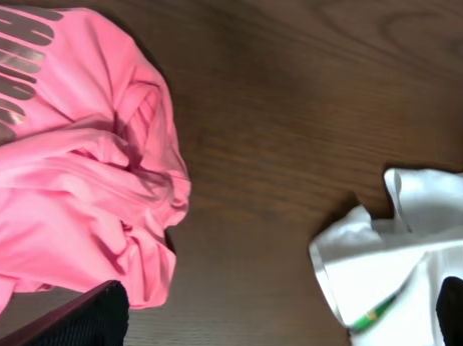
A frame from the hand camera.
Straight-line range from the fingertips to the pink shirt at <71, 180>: 8.1 inches.
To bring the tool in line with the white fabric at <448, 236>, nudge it right.
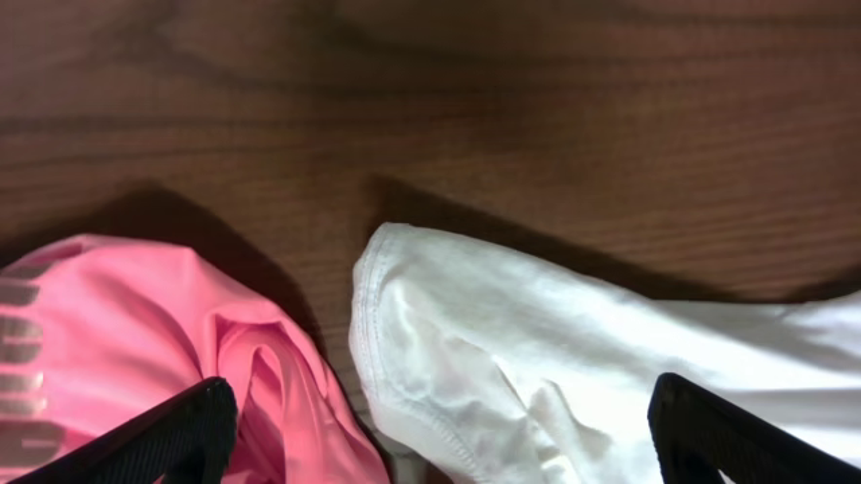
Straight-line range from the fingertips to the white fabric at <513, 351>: 3.5 inches.
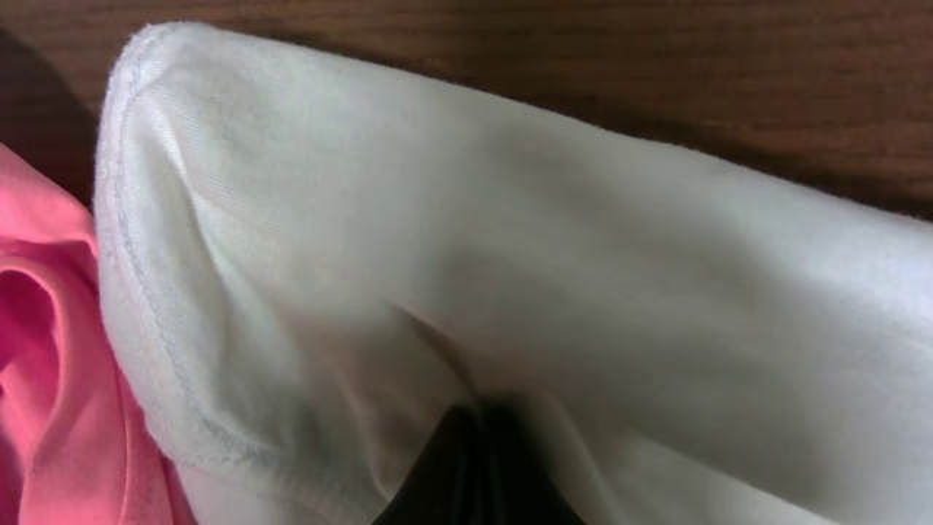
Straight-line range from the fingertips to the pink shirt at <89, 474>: 2.9 inches.
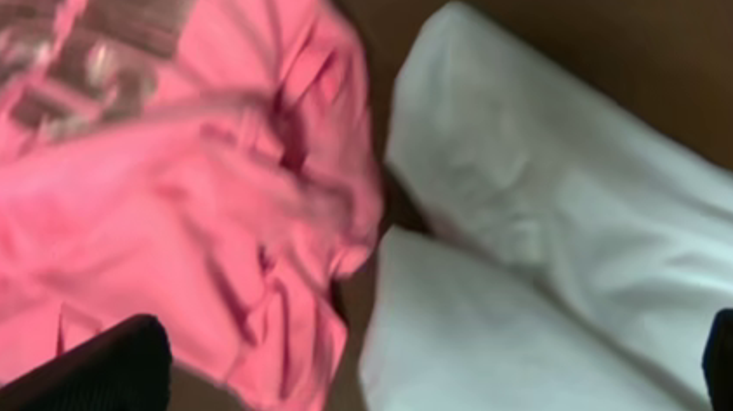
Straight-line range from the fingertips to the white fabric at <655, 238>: 9.1 inches.
